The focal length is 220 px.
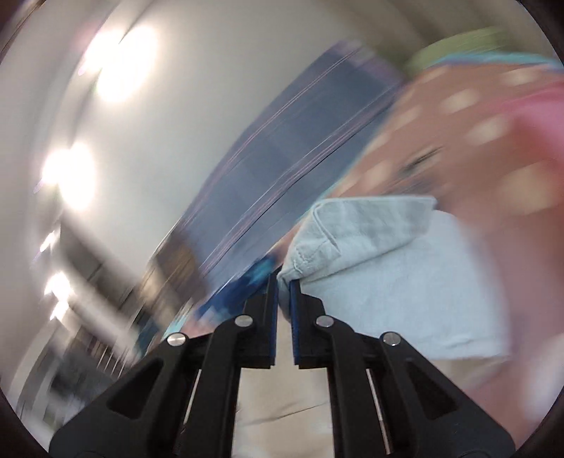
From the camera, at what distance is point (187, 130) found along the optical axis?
3.850 ft

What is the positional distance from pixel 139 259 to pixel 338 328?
201.3 centimetres

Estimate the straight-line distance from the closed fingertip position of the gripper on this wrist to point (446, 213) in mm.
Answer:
219

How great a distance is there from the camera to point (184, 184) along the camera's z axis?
1.301 metres

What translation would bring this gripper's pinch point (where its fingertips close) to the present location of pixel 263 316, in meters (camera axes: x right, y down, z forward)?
(-0.010, 0.004, -0.042)

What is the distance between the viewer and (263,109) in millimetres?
1090

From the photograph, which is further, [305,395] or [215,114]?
[215,114]

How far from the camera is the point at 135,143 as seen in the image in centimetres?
121.1

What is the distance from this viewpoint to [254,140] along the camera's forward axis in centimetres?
106.2

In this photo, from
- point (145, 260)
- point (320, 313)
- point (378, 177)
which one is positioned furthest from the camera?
point (145, 260)

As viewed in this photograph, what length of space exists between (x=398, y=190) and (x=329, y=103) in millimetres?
716

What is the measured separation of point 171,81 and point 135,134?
45.4 cm

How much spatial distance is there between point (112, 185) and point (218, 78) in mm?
1178

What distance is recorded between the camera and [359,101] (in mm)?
835

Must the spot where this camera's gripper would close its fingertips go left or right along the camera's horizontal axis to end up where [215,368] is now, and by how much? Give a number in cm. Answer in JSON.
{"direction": "left", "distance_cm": 2.2}

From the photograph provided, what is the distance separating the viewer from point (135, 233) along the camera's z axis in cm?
149.2

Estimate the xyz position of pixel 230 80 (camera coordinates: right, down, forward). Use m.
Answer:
(-0.310, -0.850, 1.054)

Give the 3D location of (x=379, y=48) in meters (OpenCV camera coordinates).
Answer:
(0.528, -0.959, 0.808)

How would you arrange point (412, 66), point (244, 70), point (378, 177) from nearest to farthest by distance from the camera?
point (378, 177)
point (412, 66)
point (244, 70)

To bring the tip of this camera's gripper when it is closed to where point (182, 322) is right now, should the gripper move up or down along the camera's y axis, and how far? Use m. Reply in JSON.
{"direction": "down", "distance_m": 0.420}

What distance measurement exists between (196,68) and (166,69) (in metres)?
0.240

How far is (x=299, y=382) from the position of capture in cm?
23.8

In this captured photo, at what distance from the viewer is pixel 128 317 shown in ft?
8.895

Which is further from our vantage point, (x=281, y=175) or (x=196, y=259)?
(x=196, y=259)

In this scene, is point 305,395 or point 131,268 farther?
point 131,268

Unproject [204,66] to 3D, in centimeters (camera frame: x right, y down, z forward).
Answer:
(-48.7, -97.9, 101.9)

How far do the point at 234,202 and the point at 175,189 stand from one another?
52.0 cm
